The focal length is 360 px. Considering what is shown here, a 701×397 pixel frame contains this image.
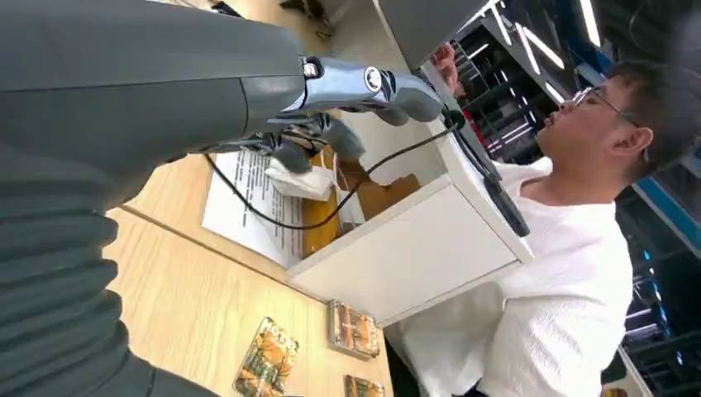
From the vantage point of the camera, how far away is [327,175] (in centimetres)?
52.8

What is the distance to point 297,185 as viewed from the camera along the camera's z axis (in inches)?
20.03

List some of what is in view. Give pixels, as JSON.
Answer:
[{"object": "cards", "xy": [266, 367]}]

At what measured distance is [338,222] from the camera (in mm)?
495

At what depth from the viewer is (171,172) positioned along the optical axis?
37.3 centimetres

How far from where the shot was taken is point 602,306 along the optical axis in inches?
18.84
